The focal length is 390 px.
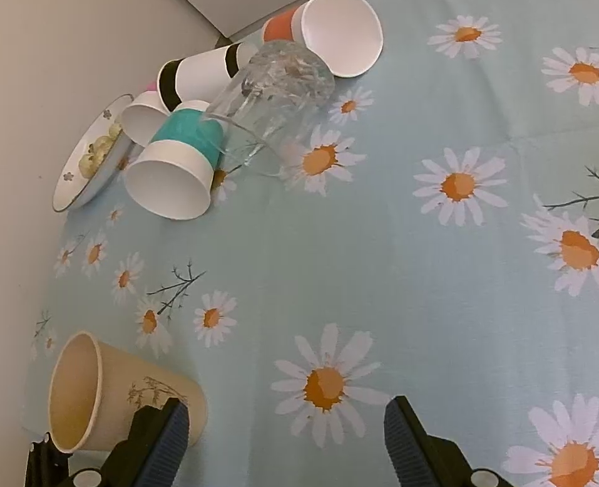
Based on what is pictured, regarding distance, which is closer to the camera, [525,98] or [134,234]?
[525,98]

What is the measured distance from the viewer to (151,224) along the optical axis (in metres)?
0.358

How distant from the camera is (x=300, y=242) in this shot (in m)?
0.243

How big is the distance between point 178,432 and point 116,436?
10.4 cm

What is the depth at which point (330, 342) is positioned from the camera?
199 millimetres

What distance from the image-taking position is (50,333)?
410 mm

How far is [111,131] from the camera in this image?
46.7 cm

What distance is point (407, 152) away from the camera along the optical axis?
22.9 cm

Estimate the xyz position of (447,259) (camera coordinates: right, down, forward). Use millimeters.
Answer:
(75, 6, 185)

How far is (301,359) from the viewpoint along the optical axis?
0.204m

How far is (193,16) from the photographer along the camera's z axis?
4.511 ft

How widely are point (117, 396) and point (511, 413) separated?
0.187 meters

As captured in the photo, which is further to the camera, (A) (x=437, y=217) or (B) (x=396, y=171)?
(B) (x=396, y=171)

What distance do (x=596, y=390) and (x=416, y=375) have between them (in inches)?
3.45

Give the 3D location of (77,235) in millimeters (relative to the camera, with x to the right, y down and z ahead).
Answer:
(-309, -22, 475)

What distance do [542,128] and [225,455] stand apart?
0.888 feet

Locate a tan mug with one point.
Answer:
(147,400)

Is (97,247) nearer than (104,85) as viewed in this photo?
Yes
